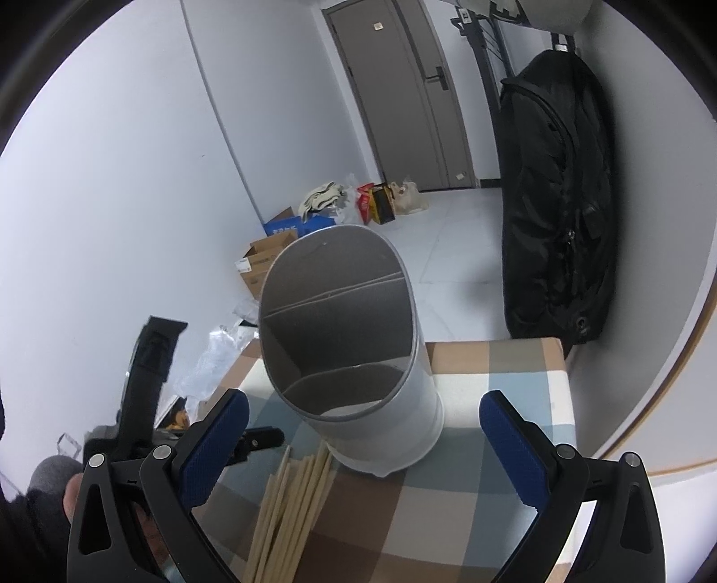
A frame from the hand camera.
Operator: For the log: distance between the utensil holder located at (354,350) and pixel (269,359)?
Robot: ~0.064 m
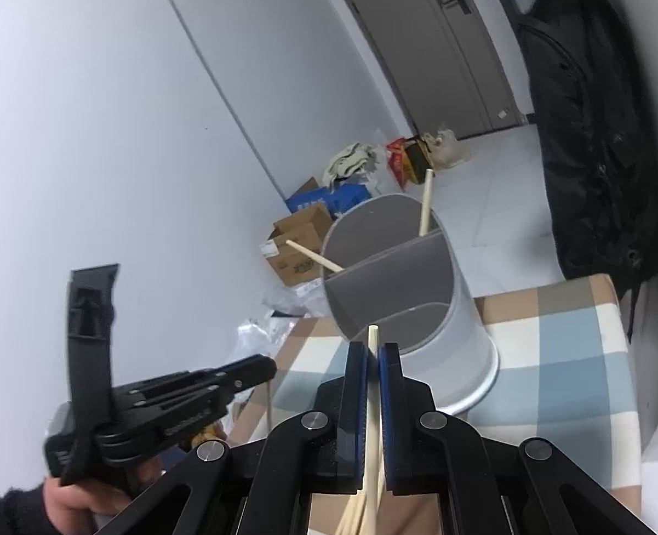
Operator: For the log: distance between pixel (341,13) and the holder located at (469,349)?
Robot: ~2.693 m
